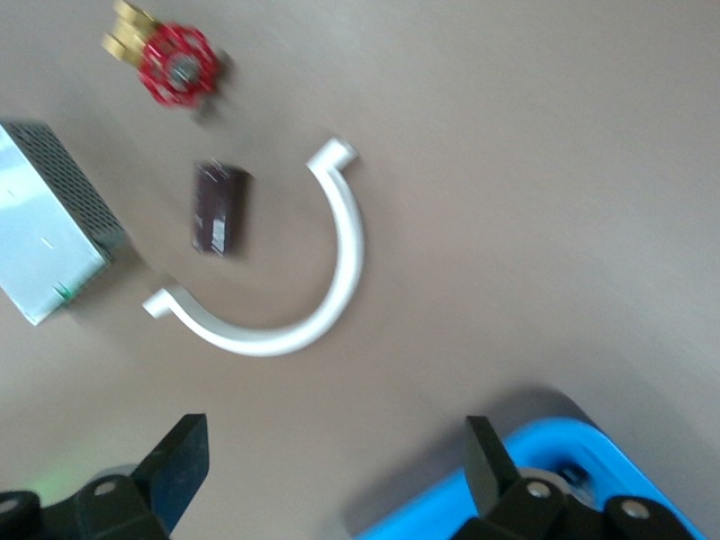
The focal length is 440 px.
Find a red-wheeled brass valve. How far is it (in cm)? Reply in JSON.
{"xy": [176, 62], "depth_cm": 26.5}
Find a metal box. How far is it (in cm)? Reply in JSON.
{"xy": [61, 233], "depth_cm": 31.5}
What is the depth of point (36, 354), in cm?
39.9
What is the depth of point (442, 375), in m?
0.320
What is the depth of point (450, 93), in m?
0.271
